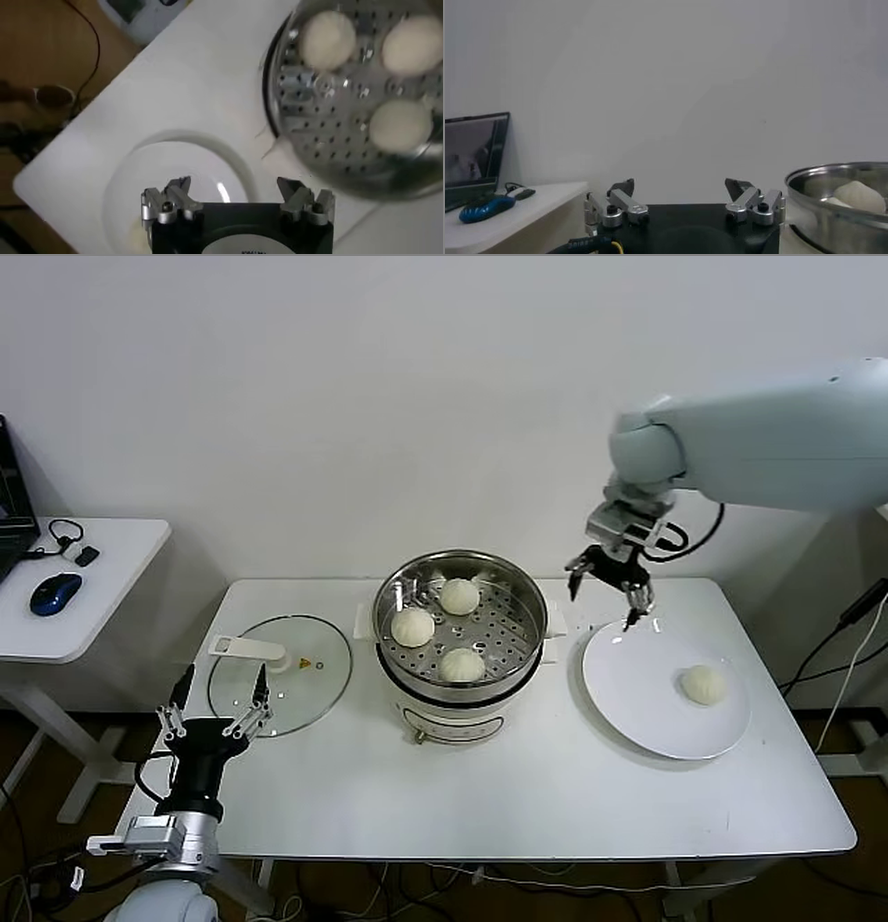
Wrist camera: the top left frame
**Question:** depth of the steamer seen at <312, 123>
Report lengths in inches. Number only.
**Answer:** 13.6

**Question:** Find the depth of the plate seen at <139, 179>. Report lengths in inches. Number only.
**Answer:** 19.3

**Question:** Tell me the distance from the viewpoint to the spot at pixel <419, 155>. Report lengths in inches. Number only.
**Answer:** 13.2

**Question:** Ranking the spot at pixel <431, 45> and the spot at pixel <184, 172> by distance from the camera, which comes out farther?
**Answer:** spot at pixel <184, 172>

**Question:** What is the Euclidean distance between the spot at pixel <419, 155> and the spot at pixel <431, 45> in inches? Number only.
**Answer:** 6.2

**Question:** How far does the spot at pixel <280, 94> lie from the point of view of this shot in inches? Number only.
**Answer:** 13.2

